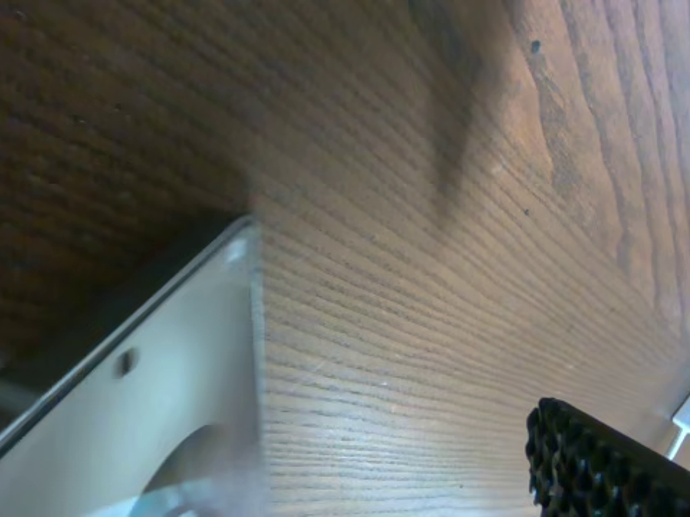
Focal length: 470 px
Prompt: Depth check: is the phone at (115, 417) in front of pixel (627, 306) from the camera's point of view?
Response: yes

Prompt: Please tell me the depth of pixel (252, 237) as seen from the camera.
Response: In this image, the depth of pixel (252, 237) is roughly 0.098 m.

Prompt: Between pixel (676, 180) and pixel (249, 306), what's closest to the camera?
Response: Looking at pixel (676, 180) and pixel (249, 306), what sits nearer the lens is pixel (249, 306).

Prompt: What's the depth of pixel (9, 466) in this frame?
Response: Pixel (9, 466) lies at roughly 0.067 m from the camera.

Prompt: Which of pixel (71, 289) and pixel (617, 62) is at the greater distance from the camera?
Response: For pixel (71, 289) versus pixel (617, 62), the deeper object is pixel (617, 62).

